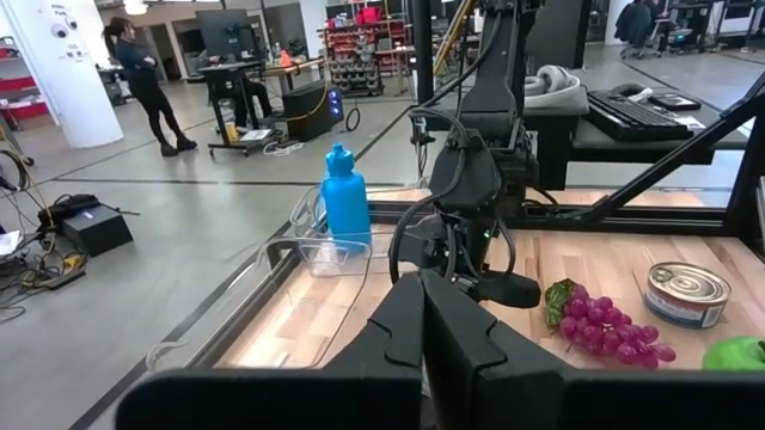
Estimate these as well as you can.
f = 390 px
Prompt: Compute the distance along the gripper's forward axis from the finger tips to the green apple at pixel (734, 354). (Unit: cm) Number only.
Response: 19.9

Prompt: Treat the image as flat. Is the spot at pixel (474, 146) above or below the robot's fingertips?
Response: above

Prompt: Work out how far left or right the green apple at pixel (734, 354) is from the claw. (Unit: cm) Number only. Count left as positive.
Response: -31.6

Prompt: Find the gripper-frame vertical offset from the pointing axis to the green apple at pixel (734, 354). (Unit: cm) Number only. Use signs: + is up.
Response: -18.7

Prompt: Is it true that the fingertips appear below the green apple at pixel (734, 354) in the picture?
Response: no

